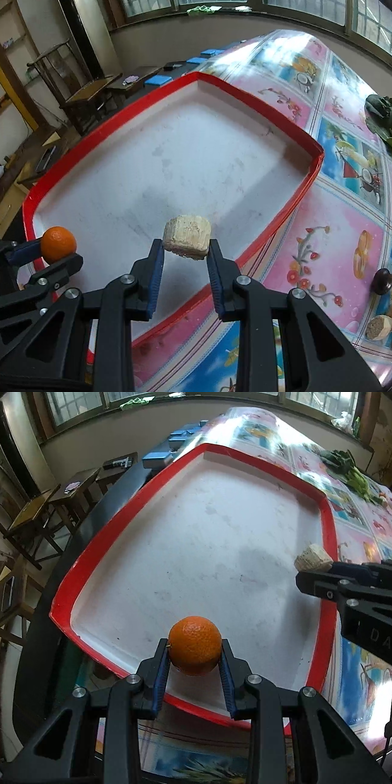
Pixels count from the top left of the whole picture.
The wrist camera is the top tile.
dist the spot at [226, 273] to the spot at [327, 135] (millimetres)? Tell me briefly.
distance from the spot at [226, 273] to the spot at [327, 135] is roughly 252mm
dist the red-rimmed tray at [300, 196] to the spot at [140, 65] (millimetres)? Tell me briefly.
distance from the red-rimmed tray at [300, 196] to the spot at [140, 65] is roughly 1835mm
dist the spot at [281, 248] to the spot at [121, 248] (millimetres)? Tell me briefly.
distance from the spot at [281, 248] to the spot at [121, 248] is roughly 144mm
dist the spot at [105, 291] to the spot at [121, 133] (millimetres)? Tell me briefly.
distance from the spot at [105, 291] to the spot at [121, 133] is roughly 203mm
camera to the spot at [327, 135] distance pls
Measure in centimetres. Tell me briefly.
The distance between the lens and the spot at [327, 135] is 21.1cm.
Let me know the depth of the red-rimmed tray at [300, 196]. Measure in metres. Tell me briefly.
The red-rimmed tray at [300, 196] lies at roughly 0.143m from the camera.
